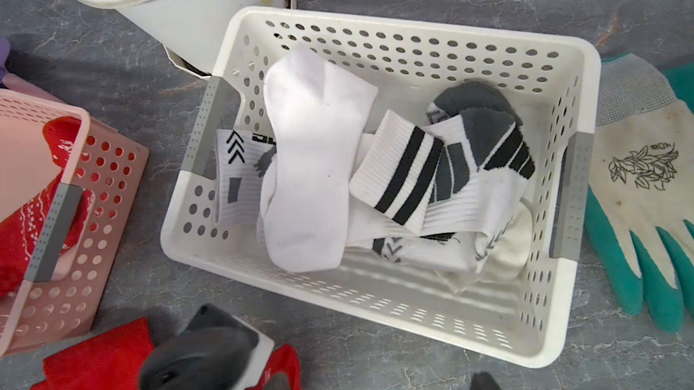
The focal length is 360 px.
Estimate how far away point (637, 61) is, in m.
0.294
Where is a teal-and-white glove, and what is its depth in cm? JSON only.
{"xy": [672, 259], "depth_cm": 26.2}
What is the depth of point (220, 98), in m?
0.301
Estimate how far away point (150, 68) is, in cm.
42.1
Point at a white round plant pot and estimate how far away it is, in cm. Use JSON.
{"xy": [182, 3], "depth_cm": 28.2}
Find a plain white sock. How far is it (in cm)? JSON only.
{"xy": [319, 100], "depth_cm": 29.1}
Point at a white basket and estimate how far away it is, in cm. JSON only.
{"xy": [503, 320], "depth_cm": 29.1}
